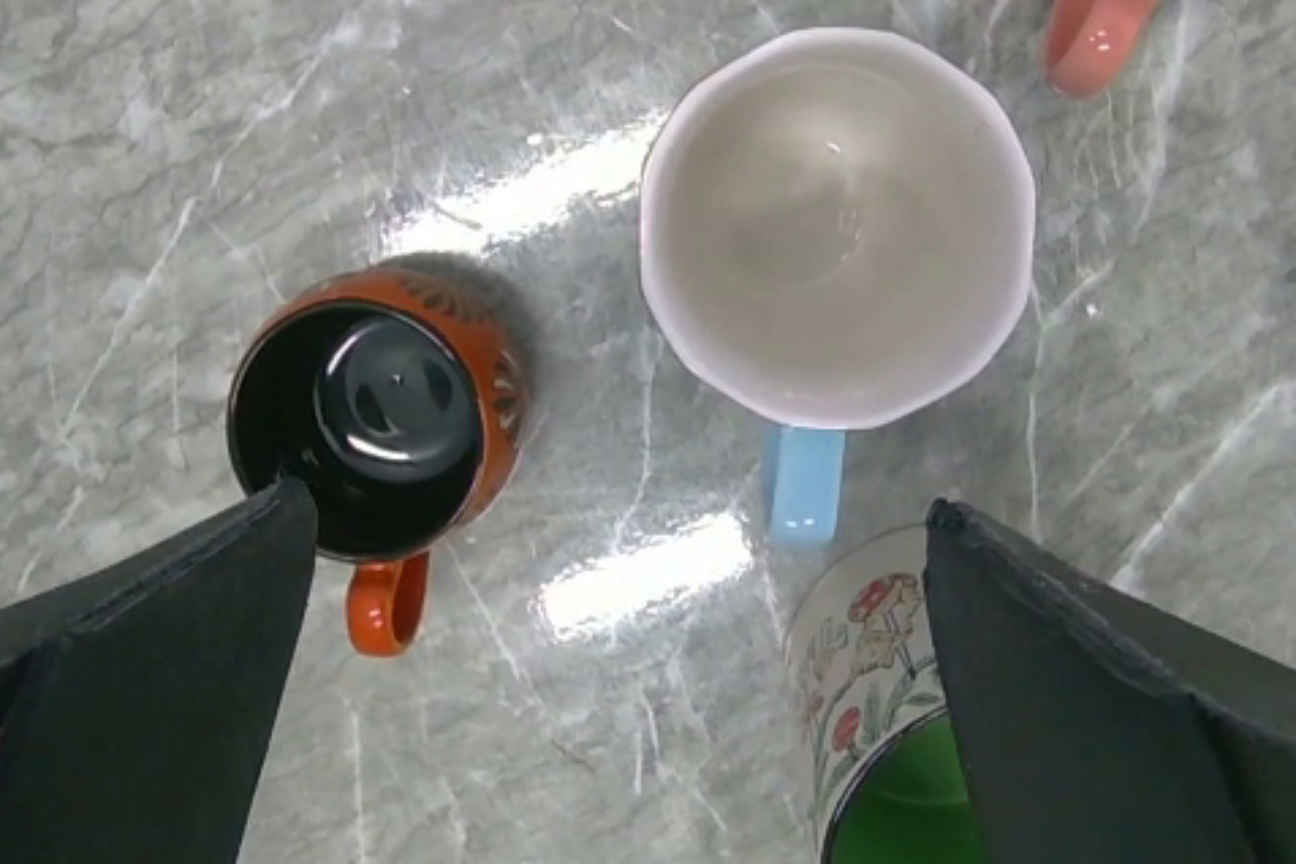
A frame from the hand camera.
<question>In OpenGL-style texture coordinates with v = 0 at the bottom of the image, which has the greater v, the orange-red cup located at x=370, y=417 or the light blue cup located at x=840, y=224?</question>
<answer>the light blue cup</answer>
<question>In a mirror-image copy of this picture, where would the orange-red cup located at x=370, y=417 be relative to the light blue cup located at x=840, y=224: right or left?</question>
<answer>right</answer>
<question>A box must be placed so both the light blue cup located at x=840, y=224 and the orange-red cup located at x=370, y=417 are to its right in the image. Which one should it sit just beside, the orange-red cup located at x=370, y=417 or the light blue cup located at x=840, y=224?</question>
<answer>the orange-red cup</answer>
